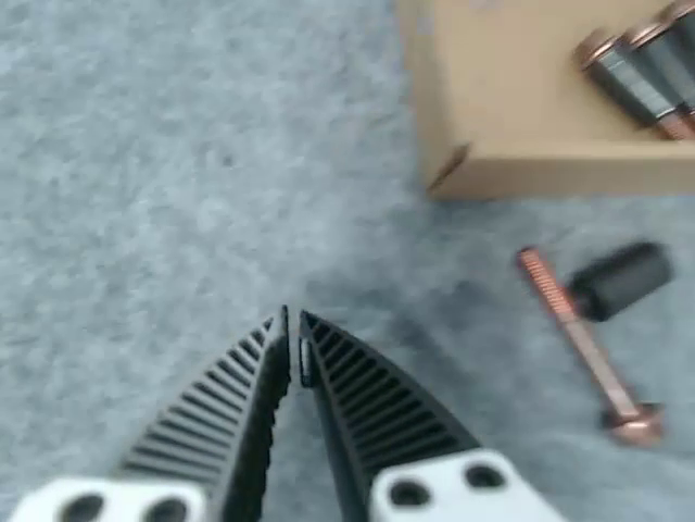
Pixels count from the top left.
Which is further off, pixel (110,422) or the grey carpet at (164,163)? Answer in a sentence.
Comparing the grey carpet at (164,163) and pixel (110,422), the more distant object is the grey carpet at (164,163).
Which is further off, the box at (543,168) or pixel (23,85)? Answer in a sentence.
Comparing pixel (23,85) and the box at (543,168), the more distant object is pixel (23,85).
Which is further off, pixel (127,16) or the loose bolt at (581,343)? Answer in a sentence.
Comparing the loose bolt at (581,343) and pixel (127,16), the more distant object is pixel (127,16).
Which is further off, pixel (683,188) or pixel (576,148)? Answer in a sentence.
Comparing pixel (576,148) and pixel (683,188), the more distant object is pixel (683,188).
